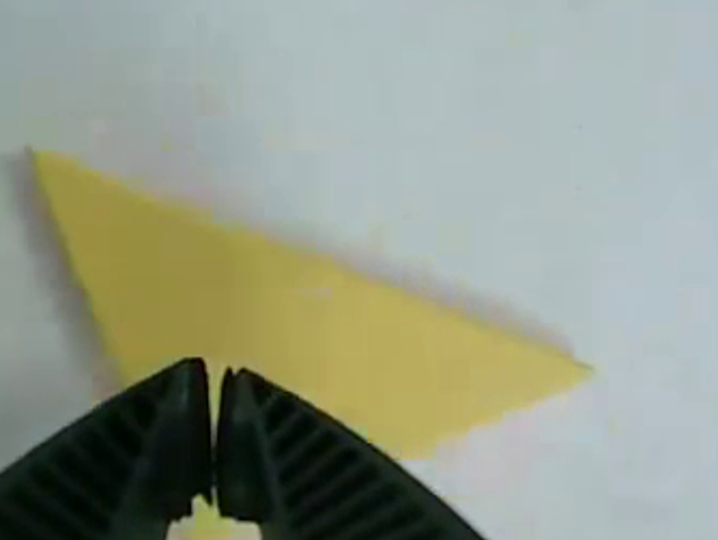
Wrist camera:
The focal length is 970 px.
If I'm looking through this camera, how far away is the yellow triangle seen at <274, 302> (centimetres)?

16.8

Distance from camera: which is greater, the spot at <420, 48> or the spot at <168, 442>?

spot at <420, 48>

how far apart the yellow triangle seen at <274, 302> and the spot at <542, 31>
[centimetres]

6.7

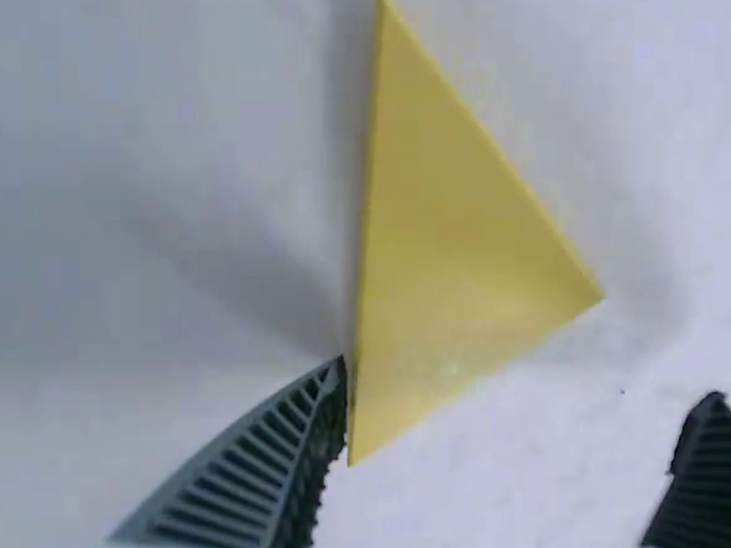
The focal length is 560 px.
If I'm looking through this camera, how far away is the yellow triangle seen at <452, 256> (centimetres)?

11.7

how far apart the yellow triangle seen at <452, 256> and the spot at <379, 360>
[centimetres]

3.0

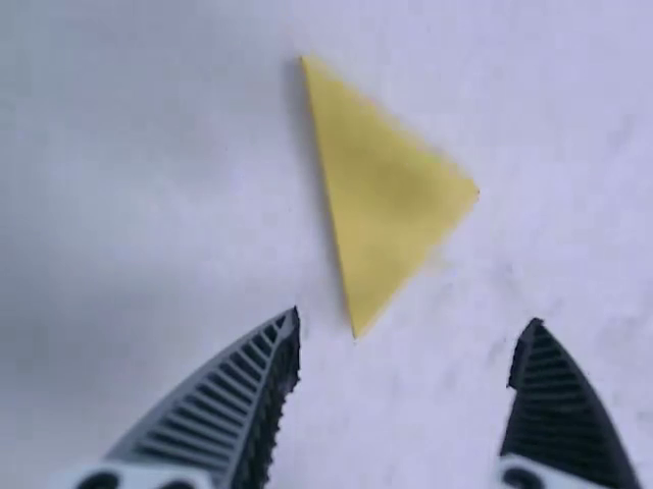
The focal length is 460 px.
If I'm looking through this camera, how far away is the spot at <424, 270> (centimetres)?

17.0

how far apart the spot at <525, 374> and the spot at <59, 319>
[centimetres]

16.9

